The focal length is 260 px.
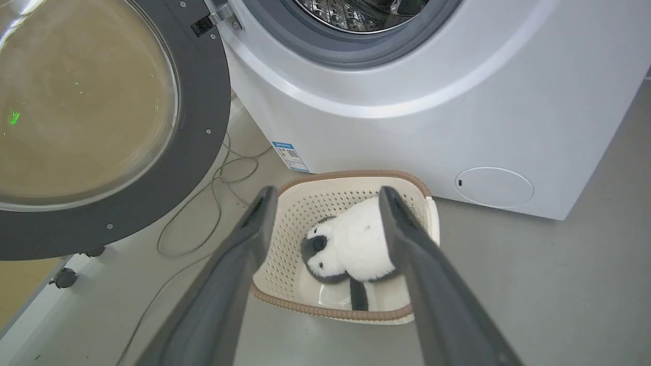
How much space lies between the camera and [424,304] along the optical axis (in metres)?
0.07

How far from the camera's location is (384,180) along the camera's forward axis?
0.46 metres

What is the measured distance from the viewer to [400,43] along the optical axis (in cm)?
32.8

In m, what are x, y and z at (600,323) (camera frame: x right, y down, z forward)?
(0.390, 0.199, 0.341)

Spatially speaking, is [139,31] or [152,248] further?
[152,248]

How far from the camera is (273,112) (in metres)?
0.56

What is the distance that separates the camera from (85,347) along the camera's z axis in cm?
63.7

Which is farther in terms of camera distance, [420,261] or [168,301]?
[168,301]

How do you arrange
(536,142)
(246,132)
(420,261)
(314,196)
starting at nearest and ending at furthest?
(420,261), (536,142), (314,196), (246,132)

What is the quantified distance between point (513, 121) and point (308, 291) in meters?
0.45

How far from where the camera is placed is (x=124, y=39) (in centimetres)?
33.8

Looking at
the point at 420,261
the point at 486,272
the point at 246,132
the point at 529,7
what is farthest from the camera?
the point at 246,132

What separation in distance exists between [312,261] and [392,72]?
34.7cm

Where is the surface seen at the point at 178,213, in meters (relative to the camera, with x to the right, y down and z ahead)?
(-0.509, 0.107, 0.874)

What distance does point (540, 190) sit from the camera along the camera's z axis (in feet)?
1.26

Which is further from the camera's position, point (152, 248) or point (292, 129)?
point (152, 248)

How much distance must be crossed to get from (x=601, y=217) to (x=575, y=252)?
8.8 centimetres

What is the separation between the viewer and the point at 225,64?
0.44 metres

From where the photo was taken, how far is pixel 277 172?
821 millimetres

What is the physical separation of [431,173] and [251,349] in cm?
48.2

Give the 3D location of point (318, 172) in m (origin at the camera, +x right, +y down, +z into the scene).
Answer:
(-0.018, -0.029, 0.675)

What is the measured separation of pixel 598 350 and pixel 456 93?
400 millimetres

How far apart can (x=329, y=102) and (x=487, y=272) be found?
40.7 cm
